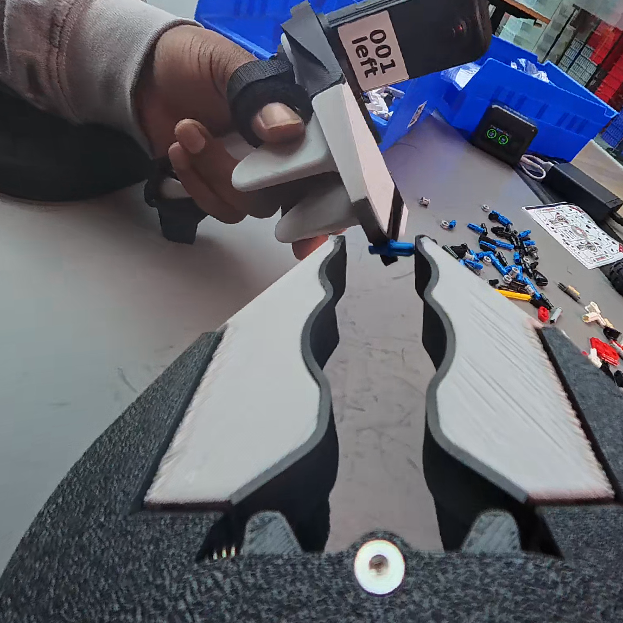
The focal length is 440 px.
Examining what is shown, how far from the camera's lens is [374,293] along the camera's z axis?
0.297 meters

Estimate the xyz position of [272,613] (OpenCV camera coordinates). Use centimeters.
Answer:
(-0.3, 3.2, 5.1)

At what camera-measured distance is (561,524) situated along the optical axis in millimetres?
57

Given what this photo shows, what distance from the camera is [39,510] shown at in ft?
0.562

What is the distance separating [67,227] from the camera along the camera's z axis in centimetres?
26.1

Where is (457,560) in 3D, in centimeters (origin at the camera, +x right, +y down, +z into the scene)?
(1.8, 2.9, 5.2)

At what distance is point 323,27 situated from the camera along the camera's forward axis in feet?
0.619

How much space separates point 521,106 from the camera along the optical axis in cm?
57.3

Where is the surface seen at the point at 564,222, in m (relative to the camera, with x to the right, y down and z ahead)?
(0.313, -0.111, 0.479)

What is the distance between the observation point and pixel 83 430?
0.632ft

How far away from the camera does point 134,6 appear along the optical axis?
239mm

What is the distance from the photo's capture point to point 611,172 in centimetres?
343.9
